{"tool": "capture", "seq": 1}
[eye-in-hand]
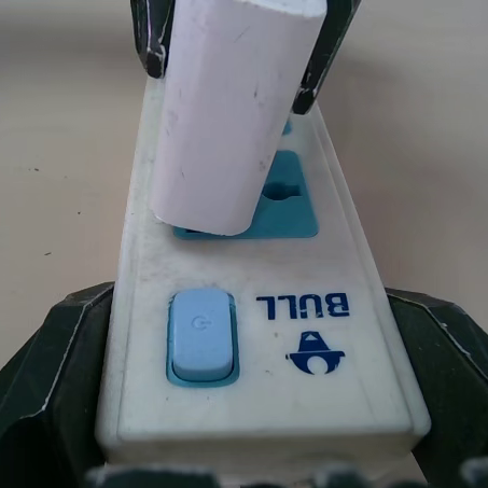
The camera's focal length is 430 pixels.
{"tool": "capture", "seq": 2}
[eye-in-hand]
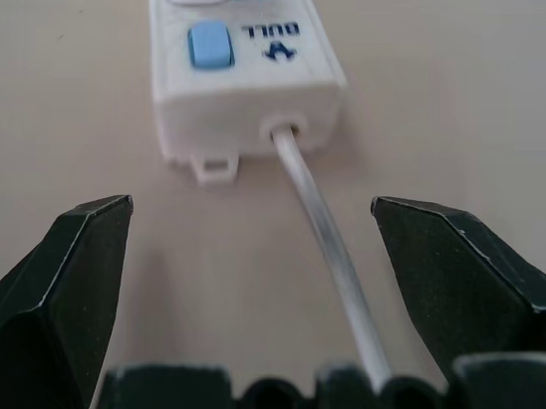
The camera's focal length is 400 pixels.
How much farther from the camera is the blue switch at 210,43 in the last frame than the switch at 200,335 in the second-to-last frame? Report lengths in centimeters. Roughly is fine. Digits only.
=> 4
